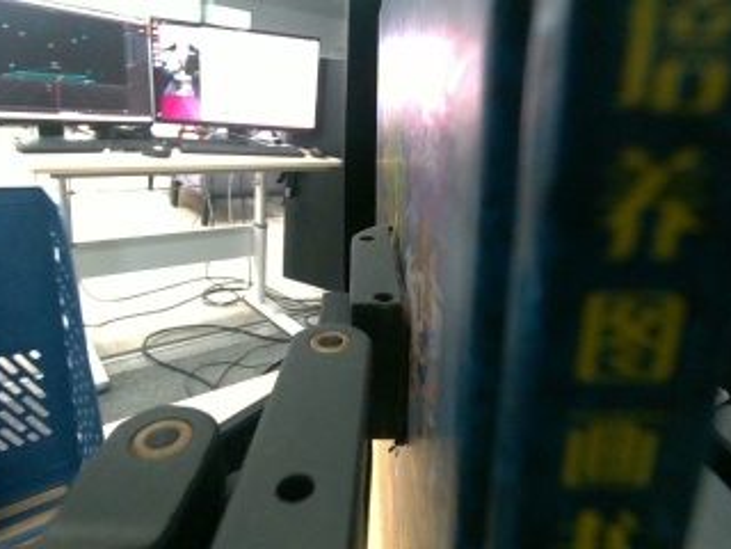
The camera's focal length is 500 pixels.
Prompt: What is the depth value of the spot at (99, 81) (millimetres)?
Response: 1710 mm or so.

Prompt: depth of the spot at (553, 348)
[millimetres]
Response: 44 mm from the camera.

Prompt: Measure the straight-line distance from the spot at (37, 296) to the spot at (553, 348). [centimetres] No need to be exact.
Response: Roughly 45 cm in a straight line.

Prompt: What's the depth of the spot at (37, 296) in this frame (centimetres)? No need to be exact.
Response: 40 cm, roughly.

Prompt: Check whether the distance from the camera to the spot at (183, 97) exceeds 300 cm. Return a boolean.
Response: False

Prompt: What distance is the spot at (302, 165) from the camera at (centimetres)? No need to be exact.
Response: Around 179 cm.

